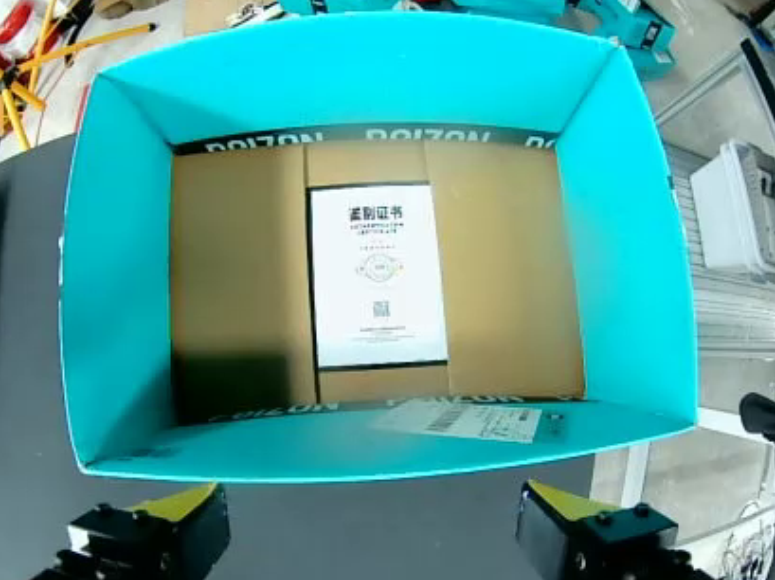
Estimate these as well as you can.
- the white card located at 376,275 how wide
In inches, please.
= 4.6
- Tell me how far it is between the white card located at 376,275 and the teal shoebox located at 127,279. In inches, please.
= 8.3
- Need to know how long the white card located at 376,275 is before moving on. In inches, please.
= 6.6
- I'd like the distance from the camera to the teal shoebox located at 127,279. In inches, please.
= 10.6
